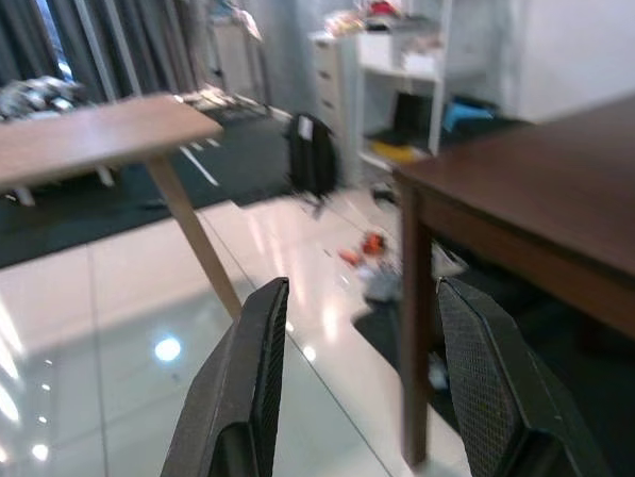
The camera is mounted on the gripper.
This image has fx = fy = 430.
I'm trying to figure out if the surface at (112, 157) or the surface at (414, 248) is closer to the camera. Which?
the surface at (414, 248)
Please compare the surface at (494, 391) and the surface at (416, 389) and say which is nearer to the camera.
the surface at (494, 391)
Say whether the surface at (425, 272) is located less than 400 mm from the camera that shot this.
no
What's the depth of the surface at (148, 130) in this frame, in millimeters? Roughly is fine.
around 891 mm
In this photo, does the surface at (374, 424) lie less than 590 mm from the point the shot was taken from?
no
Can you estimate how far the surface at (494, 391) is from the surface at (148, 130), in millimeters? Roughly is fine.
around 935 mm
